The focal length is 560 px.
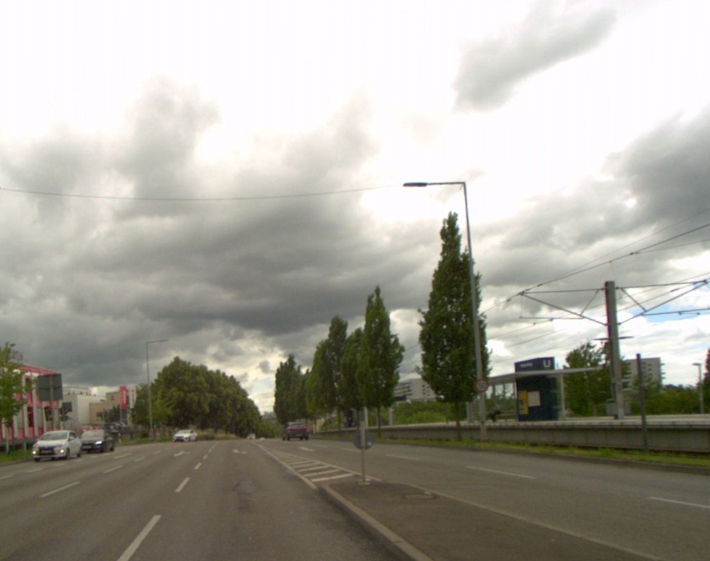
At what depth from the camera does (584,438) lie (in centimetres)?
2749

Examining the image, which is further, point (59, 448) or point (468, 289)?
point (468, 289)

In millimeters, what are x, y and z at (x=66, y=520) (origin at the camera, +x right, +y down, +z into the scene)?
(-4891, 3962, 8278)

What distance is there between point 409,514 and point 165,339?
55.9m

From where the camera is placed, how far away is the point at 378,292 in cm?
3922

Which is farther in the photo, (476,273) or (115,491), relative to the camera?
(476,273)

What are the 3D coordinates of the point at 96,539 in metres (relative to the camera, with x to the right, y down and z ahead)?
(-3.60, 3.53, 6.83)

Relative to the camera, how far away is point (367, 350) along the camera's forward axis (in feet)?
126

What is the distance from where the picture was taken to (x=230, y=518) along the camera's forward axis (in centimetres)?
849

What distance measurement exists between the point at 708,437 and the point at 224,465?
16783mm

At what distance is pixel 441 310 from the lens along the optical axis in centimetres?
2790

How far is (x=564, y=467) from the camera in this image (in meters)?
16.1

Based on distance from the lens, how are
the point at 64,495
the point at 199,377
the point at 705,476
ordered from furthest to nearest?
the point at 199,377, the point at 705,476, the point at 64,495

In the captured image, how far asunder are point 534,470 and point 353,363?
27.1m

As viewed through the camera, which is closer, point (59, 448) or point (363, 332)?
point (59, 448)

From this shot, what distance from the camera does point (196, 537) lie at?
7045 mm

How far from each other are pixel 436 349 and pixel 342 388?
16286 millimetres

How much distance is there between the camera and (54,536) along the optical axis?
7.01 meters

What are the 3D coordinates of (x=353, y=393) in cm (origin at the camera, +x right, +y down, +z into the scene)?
(-14, 817, 4166)

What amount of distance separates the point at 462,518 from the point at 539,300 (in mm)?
21838

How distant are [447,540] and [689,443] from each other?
19.3 metres

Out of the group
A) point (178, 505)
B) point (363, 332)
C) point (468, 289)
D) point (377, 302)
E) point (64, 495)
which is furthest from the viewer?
point (363, 332)

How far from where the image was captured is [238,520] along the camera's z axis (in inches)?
329
